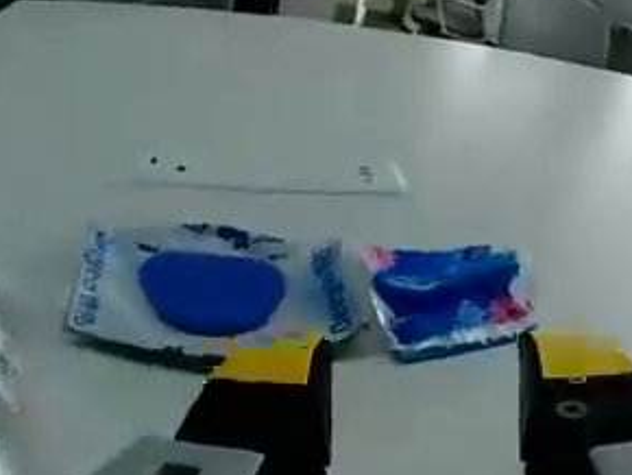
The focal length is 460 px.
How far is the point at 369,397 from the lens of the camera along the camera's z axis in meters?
0.294

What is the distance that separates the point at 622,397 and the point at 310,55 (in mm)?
758

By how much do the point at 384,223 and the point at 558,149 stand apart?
0.364 meters

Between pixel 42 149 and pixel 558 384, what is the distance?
0.510m

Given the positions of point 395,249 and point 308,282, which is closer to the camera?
point 308,282

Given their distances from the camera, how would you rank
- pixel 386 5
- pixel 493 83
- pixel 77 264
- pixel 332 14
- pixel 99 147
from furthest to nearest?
pixel 386 5 → pixel 332 14 → pixel 493 83 → pixel 99 147 → pixel 77 264

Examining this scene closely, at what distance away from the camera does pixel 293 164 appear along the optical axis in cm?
48.9

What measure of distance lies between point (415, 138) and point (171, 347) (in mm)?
415

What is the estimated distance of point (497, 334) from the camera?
338mm

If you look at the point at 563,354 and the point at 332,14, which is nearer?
the point at 563,354

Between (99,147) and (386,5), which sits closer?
(99,147)

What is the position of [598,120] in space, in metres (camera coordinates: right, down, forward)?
(0.533, -0.207, 0.736)

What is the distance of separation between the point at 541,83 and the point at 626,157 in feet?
0.969

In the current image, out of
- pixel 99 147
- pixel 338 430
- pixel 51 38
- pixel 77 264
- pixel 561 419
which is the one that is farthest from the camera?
pixel 51 38

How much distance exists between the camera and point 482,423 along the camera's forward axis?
0.925ft

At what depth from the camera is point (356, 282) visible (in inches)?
13.04

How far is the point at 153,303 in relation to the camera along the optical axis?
0.313 meters

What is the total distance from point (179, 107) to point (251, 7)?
89.75 inches

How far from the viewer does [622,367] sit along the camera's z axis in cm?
8.0

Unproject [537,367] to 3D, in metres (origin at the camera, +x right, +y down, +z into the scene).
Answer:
(0.046, 0.030, 0.090)

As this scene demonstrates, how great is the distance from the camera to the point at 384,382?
0.305 metres

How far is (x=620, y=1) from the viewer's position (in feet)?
6.930

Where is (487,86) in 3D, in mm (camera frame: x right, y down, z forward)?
(313, -277, 775)
